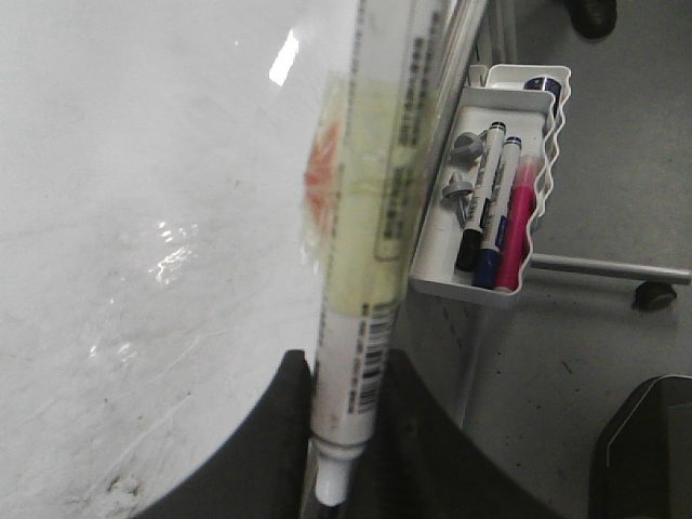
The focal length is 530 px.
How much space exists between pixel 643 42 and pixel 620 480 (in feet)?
3.619

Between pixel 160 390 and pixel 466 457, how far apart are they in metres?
0.146

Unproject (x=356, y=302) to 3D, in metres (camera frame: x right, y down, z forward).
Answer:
(0.002, 0.012, 0.098)

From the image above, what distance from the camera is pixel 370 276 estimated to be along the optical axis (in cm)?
9.6

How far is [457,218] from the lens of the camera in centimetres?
44.6

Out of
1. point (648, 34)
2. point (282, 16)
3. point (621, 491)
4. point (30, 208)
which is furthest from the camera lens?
point (648, 34)

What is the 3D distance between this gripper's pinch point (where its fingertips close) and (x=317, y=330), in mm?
104

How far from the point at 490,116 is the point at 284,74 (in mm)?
294

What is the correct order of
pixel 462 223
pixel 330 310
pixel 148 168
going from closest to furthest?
pixel 330 310
pixel 148 168
pixel 462 223

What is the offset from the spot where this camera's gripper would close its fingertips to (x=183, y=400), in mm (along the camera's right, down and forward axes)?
(-59, 26, 79)

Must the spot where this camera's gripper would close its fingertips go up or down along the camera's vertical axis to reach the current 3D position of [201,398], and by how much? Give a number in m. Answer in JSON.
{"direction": "down", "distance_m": 0.026}

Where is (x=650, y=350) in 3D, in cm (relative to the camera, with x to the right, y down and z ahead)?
(57.9, 21.5, 102.8)

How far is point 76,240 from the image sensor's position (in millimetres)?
193

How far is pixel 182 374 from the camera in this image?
198 millimetres

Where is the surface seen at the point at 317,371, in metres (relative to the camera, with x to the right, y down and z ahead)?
(-0.006, 0.026, 0.104)

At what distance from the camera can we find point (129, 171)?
208 mm

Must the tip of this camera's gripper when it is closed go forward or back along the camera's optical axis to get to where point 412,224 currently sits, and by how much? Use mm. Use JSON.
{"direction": "back", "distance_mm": 19}

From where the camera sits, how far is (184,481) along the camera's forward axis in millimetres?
67

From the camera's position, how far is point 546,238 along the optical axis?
1190mm

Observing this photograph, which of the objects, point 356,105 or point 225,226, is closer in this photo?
point 356,105

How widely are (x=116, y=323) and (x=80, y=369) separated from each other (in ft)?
0.060

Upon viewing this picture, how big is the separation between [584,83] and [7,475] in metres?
1.485

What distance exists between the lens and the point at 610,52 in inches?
55.56

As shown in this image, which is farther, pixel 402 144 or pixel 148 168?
pixel 148 168

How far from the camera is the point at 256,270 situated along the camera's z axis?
22.2cm

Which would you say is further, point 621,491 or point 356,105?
point 621,491

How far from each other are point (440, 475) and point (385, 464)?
2.4 cm
